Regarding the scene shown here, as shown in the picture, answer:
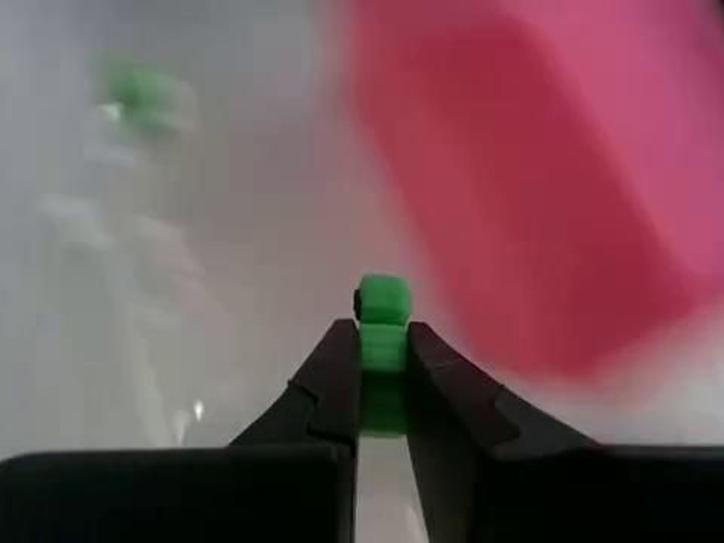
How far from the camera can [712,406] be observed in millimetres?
210

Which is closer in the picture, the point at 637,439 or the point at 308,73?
the point at 637,439

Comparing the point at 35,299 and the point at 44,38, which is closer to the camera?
the point at 35,299

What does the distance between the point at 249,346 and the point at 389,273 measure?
0.213 feet

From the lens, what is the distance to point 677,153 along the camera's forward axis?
20.2 centimetres

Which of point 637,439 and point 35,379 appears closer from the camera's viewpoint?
point 35,379

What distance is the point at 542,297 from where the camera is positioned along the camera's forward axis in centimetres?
21.2

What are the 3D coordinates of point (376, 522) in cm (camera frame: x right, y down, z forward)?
(0.5, 9.4, 18.3)

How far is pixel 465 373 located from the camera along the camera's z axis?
82 mm

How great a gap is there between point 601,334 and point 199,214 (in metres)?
0.178

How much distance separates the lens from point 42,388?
0.594 feet

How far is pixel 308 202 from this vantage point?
8.40 inches

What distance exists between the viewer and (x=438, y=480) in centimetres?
8.3

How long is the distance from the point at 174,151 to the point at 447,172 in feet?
0.400

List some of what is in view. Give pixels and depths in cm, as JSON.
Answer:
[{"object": "small green trinket", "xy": [382, 332], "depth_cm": 10.3}]

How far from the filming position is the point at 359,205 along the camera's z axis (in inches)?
8.49

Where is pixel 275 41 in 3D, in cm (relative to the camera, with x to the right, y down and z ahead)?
(-4.2, -11.1, 23.4)

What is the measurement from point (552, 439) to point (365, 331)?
4.8 cm
